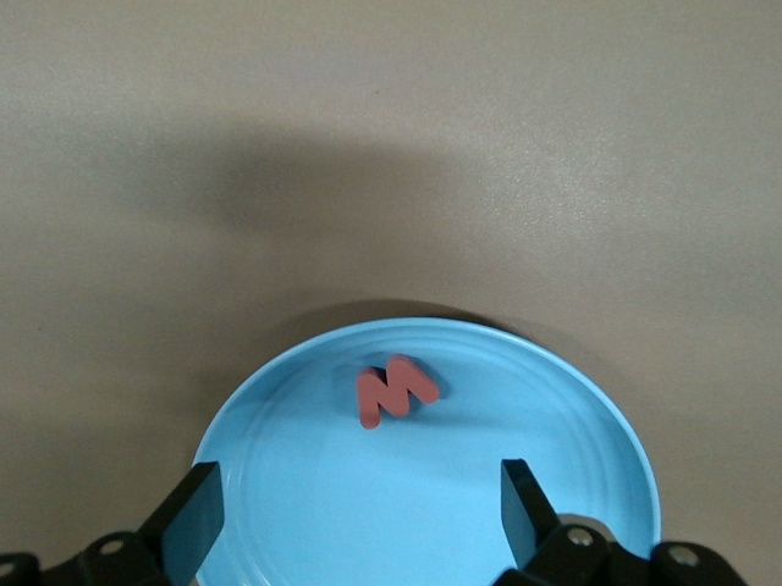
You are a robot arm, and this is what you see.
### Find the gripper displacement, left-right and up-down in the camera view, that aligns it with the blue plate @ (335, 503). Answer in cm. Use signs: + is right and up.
-2, -4

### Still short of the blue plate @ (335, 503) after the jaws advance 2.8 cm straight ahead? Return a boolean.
true

